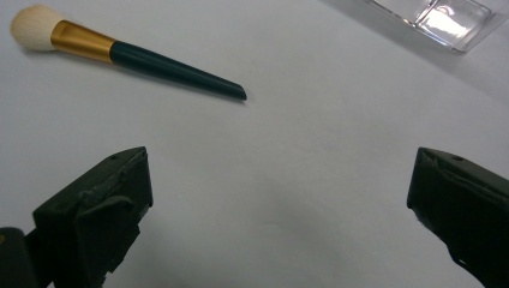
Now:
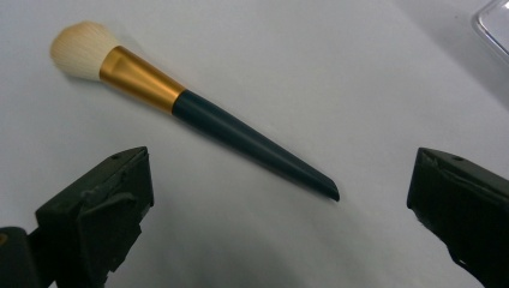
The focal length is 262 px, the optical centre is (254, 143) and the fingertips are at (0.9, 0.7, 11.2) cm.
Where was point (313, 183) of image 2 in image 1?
[226, 89]
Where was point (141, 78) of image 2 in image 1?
[83, 37]
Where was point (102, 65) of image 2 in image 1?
[52, 34]
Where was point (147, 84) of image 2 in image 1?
[88, 41]
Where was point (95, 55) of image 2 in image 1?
[45, 26]
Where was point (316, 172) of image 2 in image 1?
[227, 81]
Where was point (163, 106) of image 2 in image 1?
[102, 54]
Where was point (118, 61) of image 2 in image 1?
[64, 29]
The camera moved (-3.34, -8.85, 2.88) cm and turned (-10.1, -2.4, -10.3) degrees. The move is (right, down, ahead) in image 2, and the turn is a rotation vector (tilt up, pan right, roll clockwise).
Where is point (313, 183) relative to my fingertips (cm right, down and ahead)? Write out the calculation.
Same point in image 1: (226, 89)
Lens distortion: small
Corrected for the turn = (226, 89) rotated by (10.1, 2.4, 10.3) degrees = (251, 36)
Parallax in y = 36 - 183 = -147 px
Pixels from centre = 36 - 143 = -107 px
Depth = (focal length * move down - pixels from centre * move ahead) / parallax = (262 * (-8.85) - (-107) * 2.88) / (-147) = (-2318.7 - (-308.16)) / (-147) = -2010.54 / (-147) = 13.7 cm
Right of the camera = (x - centre x) * depth / focal length = (313 - 254) * 13.7 / 262 = 3.1 cm
Down from the camera = (y - centre y) * depth / focal length = (183 - 143) * 13.7 / 262 = 2.1 cm
From the fingertips = (right, down, depth) - fingertips = (3.1, 2.1, 13.7) - (0.9, 0.7, 11.2) = (2.2, 1.4, 2.5) cm
Would closing now pinch that exact spot? no
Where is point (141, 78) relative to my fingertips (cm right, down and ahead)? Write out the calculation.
Same point in image 1: (83, 37)
Lens distortion: small
Corrected for the turn = (83, 37) rotated by (10.1, 2.4, 10.3) degrees = (109, -49)
Parallax in y = -49 - 78 = -127 px
Pixels from centre = -49 - 143 = -192 px
Depth = (focal length * move down - pixels from centre * move ahead) / parallax = (262 * (-8.85) - (-192) * 2.88) / (-127) = (-2318.7 - (-552.96)) / (-127) = -1765.74 / (-127) = 13.9 cm
Right of the camera = (x - centre x) * depth / focal length = (141 - 254) * 13.9 / 262 = -6.0 cm
Down from the camera = (y - centre y) * depth / focal length = (78 - 143) * 13.9 / 262 = -3.4 cm
From the fingertips = (right, down, depth) - fingertips = (-6.0, -3.4, 13.9) - (0.9, 0.7, 11.2) = (-6.9, -4.1, 2.7) cm
Would closing now pinch that exact spot? no
